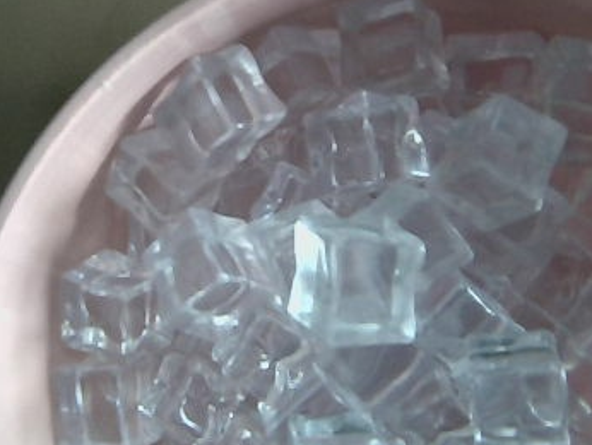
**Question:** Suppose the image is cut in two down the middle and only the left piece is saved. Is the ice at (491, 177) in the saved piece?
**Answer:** no

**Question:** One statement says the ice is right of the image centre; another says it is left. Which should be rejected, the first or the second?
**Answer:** the second

